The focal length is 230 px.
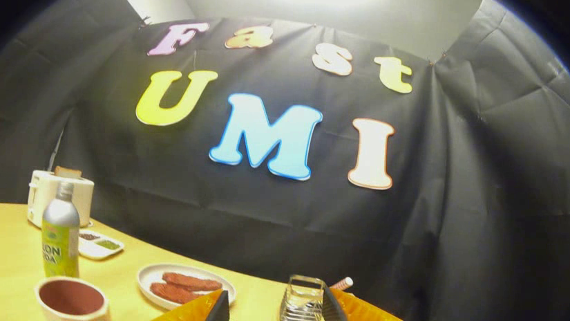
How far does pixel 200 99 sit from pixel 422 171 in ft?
2.869

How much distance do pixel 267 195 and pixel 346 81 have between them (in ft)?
2.047

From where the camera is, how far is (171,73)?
0.826m

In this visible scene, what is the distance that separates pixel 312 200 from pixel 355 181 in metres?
0.166

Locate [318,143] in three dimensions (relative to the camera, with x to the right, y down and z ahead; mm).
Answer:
(114, -68, 765)

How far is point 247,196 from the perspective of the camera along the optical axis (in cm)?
68.8

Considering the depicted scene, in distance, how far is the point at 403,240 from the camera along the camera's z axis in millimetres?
658

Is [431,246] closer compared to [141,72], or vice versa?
[431,246]

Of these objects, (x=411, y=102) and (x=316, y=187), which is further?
(x=411, y=102)

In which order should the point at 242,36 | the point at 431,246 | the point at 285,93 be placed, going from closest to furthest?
1. the point at 431,246
2. the point at 285,93
3. the point at 242,36

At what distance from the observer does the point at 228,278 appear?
49.5 centimetres

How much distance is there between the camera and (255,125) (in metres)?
0.766

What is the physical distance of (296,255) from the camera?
641 millimetres

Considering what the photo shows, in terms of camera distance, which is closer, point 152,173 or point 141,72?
point 152,173

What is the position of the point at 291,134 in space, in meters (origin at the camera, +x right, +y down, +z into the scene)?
(0.021, -0.102, 0.766)

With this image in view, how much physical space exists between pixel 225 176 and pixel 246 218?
16.7 cm

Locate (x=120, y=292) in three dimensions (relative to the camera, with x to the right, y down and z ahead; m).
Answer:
(-0.297, 0.249, 0.255)

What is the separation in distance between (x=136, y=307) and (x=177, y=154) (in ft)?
1.894

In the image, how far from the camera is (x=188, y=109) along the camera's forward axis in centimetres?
76.7

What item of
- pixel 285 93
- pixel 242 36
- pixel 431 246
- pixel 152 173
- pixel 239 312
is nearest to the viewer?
pixel 239 312

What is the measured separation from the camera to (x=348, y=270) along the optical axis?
636mm

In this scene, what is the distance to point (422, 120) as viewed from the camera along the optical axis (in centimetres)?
83.9

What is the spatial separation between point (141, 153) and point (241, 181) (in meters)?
0.396
